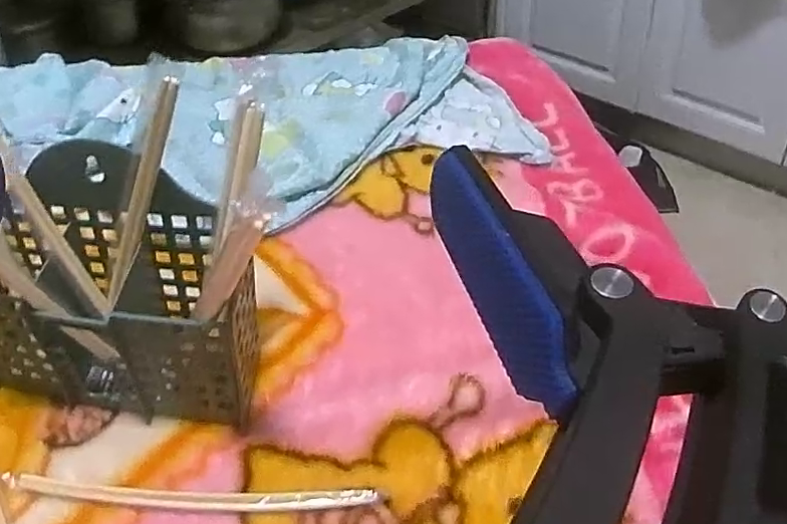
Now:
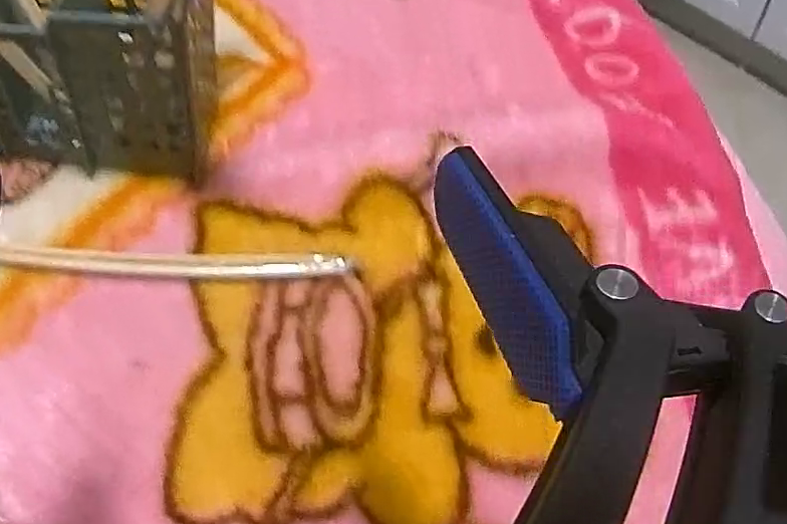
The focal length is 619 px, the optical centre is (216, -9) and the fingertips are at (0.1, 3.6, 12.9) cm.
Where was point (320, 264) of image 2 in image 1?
[352, 496]
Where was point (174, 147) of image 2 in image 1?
[222, 402]
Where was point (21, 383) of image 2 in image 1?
out of view
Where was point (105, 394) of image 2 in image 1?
out of view
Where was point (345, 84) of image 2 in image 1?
[376, 333]
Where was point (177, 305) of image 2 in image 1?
out of view
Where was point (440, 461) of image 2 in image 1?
out of view
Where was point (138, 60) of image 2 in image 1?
[189, 347]
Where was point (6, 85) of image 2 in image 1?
[69, 354]
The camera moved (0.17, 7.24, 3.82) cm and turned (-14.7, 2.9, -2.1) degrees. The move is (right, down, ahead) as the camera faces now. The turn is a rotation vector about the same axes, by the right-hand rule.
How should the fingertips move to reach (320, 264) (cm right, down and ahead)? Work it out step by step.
Same point in image 1: (352, 496)
Lens distortion: too large to triangulate
Depth by eye ~ 25.8 cm
Right of the camera ~ 4.7 cm
Down from the camera ~ 12.3 cm
From the fingertips = (right, down, depth) - fingertips = (4.7, 12.3, 25.8) - (0.1, 3.6, 12.9) = (4.6, 8.7, 12.9) cm
Would the fingertips close on that exact spot? no
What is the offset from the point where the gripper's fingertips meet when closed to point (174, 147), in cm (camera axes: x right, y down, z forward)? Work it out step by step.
Same point in image 1: (222, 402)
Lens distortion: too large to triangulate
Depth by eye ~ 30.0 cm
Right of the camera ~ -2.1 cm
Down from the camera ~ 7.7 cm
From the fingertips = (right, down, depth) - fingertips = (-2.1, 7.7, 30.0) - (0.1, 3.6, 12.9) = (-2.2, 4.1, 17.1) cm
Would the fingertips close on that exact spot? no
